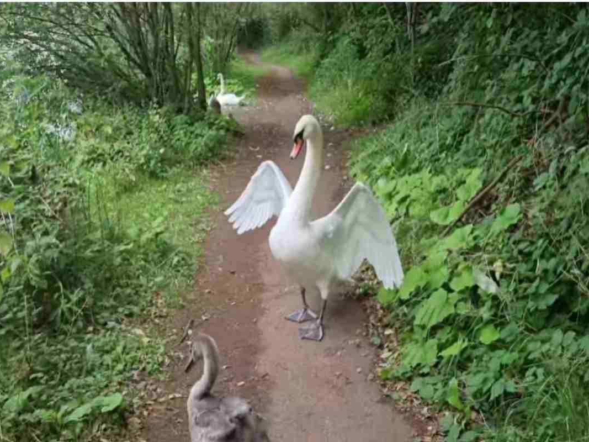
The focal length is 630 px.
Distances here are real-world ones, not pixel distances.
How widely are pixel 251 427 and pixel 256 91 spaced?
1143 centimetres

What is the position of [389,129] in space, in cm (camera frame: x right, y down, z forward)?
(114, -109, 753)

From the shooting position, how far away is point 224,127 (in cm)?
899

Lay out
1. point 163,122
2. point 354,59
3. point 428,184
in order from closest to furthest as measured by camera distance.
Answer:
point 428,184 < point 163,122 < point 354,59

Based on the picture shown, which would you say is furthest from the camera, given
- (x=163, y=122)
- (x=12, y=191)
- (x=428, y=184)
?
(x=163, y=122)

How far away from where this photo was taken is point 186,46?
940cm

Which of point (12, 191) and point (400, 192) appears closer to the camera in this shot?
point (12, 191)

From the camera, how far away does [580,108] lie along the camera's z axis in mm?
4226

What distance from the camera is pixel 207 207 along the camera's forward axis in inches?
261

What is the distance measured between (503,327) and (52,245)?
9.61 ft

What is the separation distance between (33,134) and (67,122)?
1.56 m

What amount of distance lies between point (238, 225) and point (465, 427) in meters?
2.52

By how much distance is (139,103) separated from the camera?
348 inches

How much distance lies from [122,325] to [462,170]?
2929 mm

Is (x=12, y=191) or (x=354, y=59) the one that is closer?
(x=12, y=191)

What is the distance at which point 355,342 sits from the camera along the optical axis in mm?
4347

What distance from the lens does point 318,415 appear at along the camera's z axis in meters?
3.66

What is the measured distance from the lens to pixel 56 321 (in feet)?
13.7

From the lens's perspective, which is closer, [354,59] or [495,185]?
[495,185]

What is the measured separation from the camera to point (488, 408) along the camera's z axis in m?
3.34

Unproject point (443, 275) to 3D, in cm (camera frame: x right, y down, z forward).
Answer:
(98, 36, 413)

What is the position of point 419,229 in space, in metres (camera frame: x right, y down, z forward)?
(0.98, 0.07, 4.96)

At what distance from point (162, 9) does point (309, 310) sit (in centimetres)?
564
